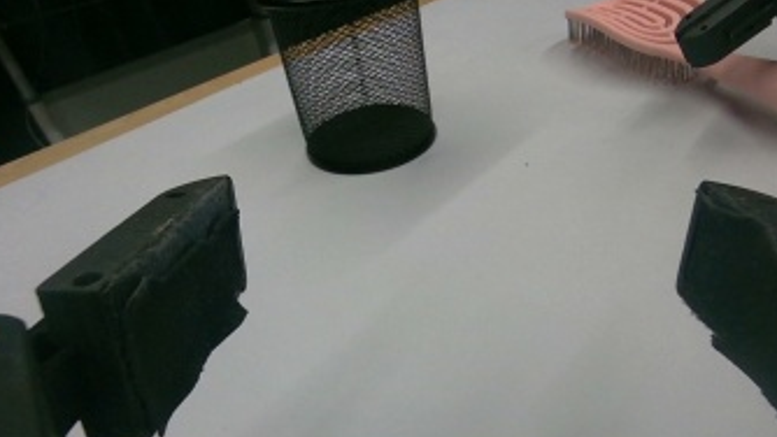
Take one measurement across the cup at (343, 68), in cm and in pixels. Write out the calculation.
Actual size ≈ 7.7 cm
Endpoints: (286, 78), (424, 55)
Size in the image = √((424 - 286)² + (78 - 55)²) = 140 px
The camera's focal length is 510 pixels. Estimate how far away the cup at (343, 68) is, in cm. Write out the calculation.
Depth = focal length × actual size / size in the image = 510 × 7.7 / 140 = 28.1 cm
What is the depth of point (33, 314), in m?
0.228
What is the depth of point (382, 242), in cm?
24.2
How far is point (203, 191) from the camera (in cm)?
9.2
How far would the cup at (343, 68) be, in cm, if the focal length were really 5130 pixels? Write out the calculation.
Depth = focal length × actual size / size in the image = 5130 × 7.7 / 140 = 282.1 cm
